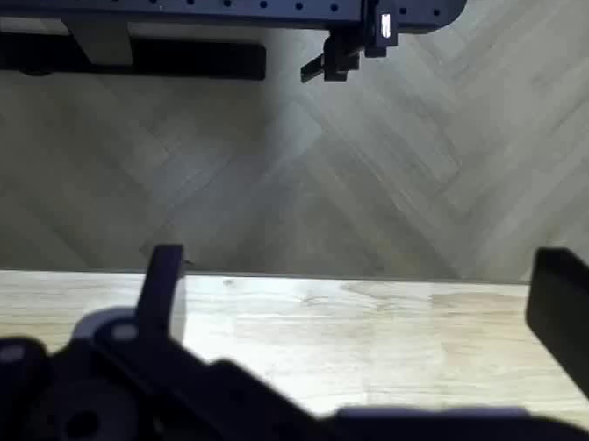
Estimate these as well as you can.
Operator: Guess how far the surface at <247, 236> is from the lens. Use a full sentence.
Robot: From the viewpoint of this photo, the surface at <247, 236> is 1.43 meters away.
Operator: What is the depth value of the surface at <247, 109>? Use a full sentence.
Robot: The surface at <247, 109> is at a depth of 1.41 meters.
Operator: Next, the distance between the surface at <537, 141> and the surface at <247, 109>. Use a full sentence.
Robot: A string stretched from the surface at <537, 141> to the surface at <247, 109> would measure 0.69 meters.
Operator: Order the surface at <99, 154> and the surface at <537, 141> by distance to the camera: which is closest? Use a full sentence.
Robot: In this photo, of the surface at <99, 154> and the surface at <537, 141>, the one closer to the camera is the surface at <99, 154>.
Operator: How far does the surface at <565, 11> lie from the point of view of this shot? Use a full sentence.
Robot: The depth of the surface at <565, 11> is 1.55 meters.
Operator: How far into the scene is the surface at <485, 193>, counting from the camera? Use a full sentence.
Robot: Along the camera's viewing axis, the surface at <485, 193> is 1.53 meters out.
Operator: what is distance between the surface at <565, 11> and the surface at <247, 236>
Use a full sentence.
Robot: Measured in 3D, the distance from the surface at <565, 11> to the surface at <247, 236> is 0.91 meters.
